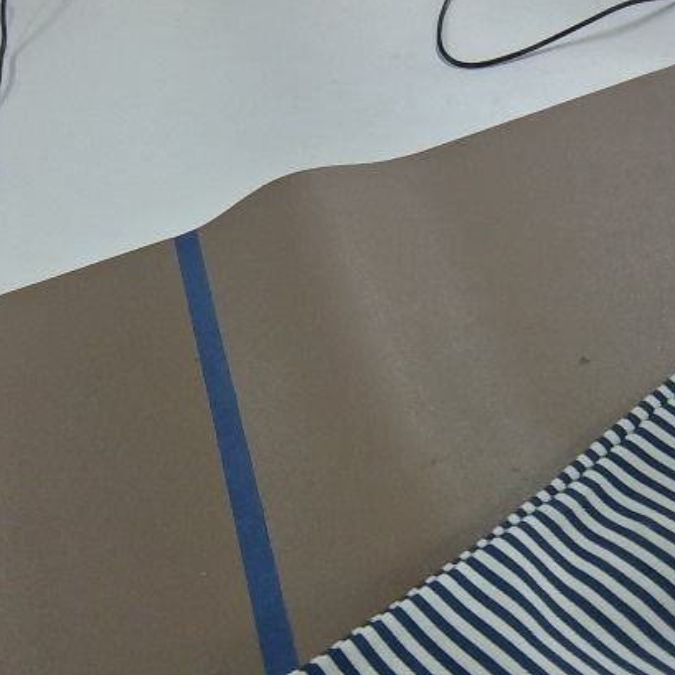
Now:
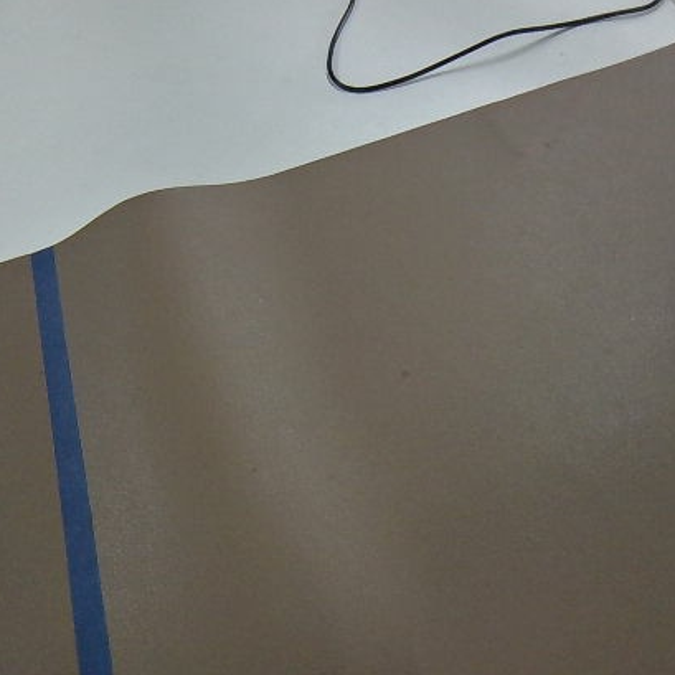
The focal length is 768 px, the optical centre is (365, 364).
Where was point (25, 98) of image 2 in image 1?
[128, 82]
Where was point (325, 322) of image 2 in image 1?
[493, 305]
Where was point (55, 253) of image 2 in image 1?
[199, 237]
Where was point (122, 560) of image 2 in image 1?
[300, 554]
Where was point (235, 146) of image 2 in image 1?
[346, 126]
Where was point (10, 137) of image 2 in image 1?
[116, 122]
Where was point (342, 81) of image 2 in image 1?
[453, 57]
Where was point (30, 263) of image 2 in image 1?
[174, 247]
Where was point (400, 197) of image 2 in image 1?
[560, 172]
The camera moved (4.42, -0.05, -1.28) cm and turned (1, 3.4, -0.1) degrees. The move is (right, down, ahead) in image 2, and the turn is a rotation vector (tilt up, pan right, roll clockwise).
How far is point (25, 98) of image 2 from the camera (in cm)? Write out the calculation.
Match in image 1: (128, 82)
Lens distortion: small
With the camera's turn undone = (128, 82) rotated by (-1, -3.4, 0.1) degrees = (79, 91)
Shift in x = 79 - 25 = 54 px
Pixels from centre = 79 - 365 = -286 px
Depth = (focal length · move right - pixels from centre · move ahead) / shift = (768 · 4.42 - (-286) · (-1.28)) / 54 = (3394.56 - 366.08) / 54 = 3028.48 / 54 = 56.1 cm
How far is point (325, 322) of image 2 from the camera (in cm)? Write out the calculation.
Match in image 1: (493, 305)
Lens distortion: small
With the camera's turn undone = (493, 305) rotated by (-1, -3.4, 0.1) degrees = (447, 319)
Shift in x = 447 - 325 = 122 px
Pixels from centre = 447 - 365 = 82 px
Depth = (focal length · move right - pixels from centre · move ahead) / shift = (768 · 4.42 - 82 · (-1.28)) / 122 = (3394.56 - (-104.96)) / 122 = 3499.52 / 122 = 28.7 cm
